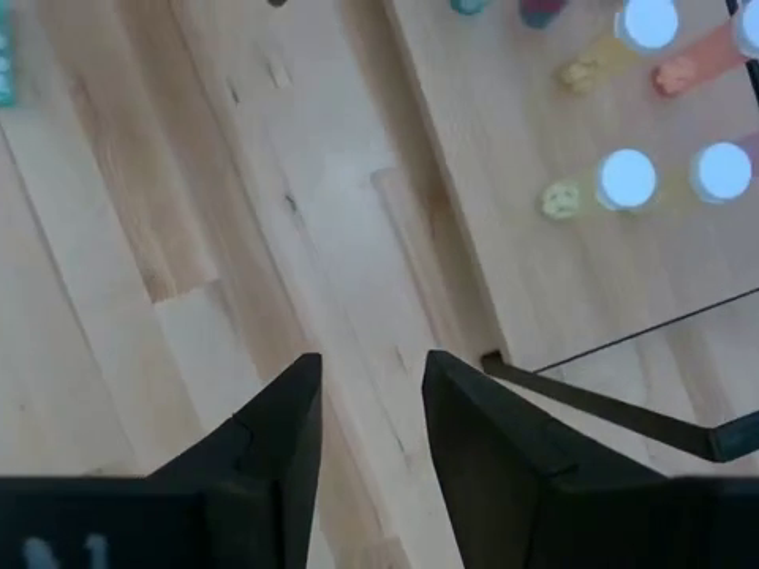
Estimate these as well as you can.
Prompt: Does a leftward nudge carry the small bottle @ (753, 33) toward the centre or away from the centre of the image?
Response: toward the centre

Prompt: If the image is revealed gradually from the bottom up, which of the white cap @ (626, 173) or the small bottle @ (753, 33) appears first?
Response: the white cap

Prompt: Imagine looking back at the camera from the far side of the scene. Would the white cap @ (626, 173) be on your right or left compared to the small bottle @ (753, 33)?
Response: right

